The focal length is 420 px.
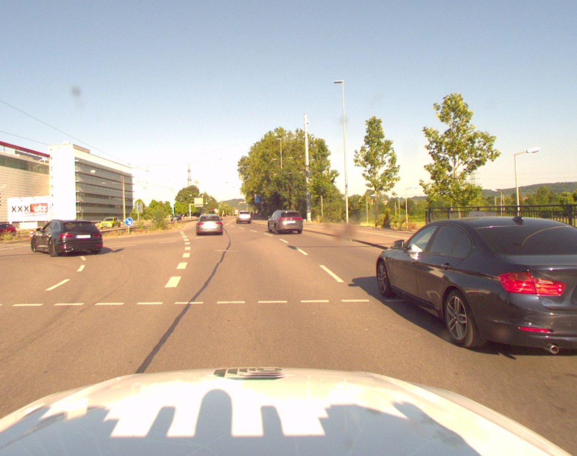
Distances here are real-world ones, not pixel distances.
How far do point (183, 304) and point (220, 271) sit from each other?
161 inches

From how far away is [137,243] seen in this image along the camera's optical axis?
868 inches

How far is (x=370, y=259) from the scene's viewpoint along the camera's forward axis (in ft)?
43.2

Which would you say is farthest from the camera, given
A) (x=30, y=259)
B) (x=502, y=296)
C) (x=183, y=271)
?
(x=30, y=259)

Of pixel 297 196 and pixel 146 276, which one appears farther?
pixel 297 196

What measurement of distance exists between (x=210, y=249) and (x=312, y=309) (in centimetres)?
1129

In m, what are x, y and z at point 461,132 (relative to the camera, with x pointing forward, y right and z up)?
(21.62, 8.46, 4.69)

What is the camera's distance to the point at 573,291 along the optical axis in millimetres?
3712

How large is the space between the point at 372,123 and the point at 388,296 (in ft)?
88.7

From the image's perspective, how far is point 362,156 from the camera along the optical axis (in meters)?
32.4

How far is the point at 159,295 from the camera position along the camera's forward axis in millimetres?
7789

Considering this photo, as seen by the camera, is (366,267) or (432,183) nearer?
(366,267)

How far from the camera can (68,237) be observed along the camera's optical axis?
47.5ft

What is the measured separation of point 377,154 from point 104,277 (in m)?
25.0

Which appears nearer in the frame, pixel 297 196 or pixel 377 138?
pixel 377 138

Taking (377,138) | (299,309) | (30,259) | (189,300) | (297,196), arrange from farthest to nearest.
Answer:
1. (297,196)
2. (377,138)
3. (30,259)
4. (189,300)
5. (299,309)

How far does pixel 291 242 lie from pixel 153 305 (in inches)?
557

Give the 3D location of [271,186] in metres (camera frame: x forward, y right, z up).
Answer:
(60.23, -2.68, 5.96)

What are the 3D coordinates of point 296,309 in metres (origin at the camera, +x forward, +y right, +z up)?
(6.74, 0.10, -1.27)

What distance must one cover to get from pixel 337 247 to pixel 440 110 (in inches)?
388

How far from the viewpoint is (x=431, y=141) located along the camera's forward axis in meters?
22.0

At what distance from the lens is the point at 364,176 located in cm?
3248

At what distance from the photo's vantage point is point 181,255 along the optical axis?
51.2 feet
